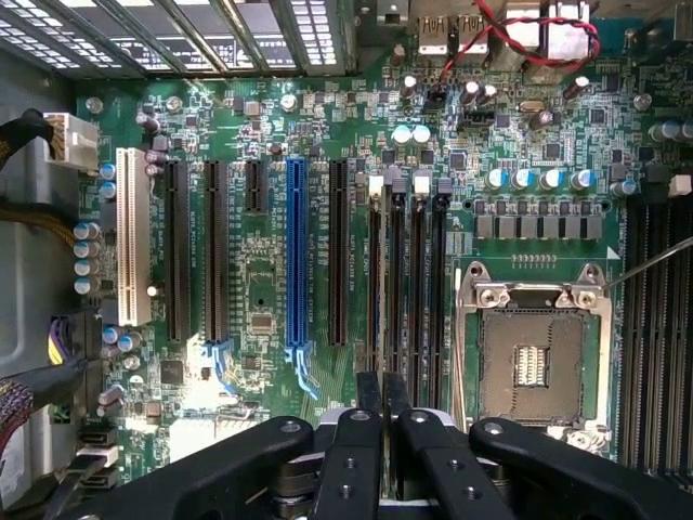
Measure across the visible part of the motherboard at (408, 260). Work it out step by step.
Physical size ≈ 26.8 cm
Opposite edges: (82, 277), (624, 250)
Apparent size = √((624 − 82)² + (277 − 250)²) = 543 px
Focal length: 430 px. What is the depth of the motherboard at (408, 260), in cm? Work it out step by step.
Distance = focal length × physical size / apparent size = 430 × 26.8 / 543 = 21.2 cm
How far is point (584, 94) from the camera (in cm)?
20.2
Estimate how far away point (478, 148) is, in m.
0.20
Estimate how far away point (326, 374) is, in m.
0.21
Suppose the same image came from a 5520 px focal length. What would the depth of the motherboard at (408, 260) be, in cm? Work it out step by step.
Distance = focal length × physical size / apparent size = 5520 × 26.8 / 543 = 272.4 cm
